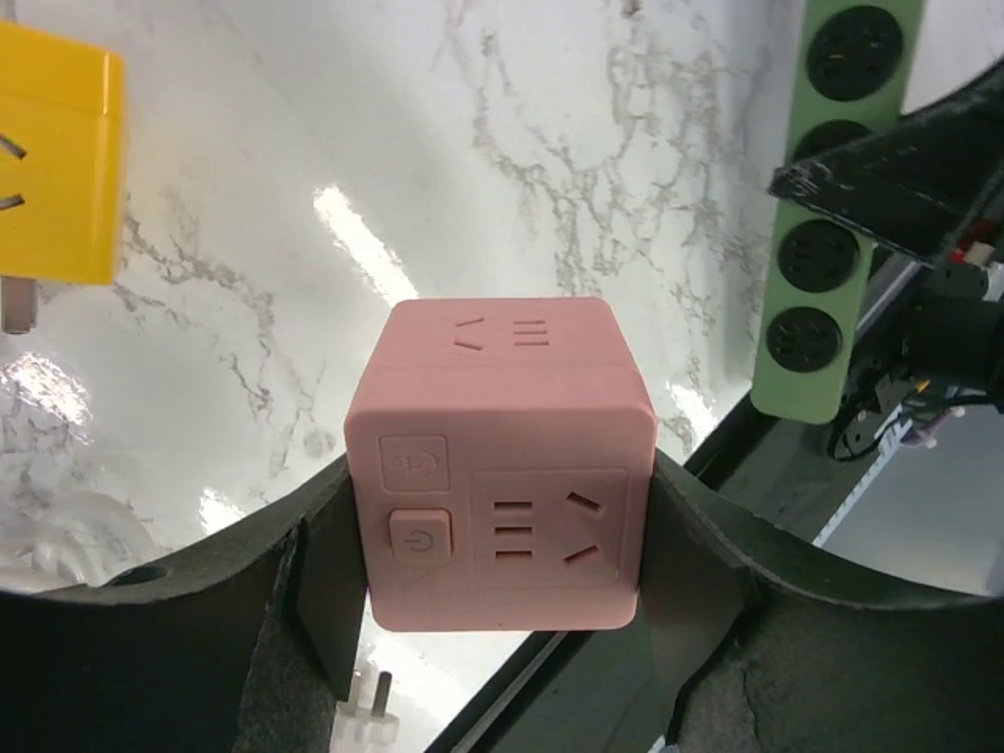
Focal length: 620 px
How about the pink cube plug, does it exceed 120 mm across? no
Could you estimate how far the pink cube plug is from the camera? ~117 mm
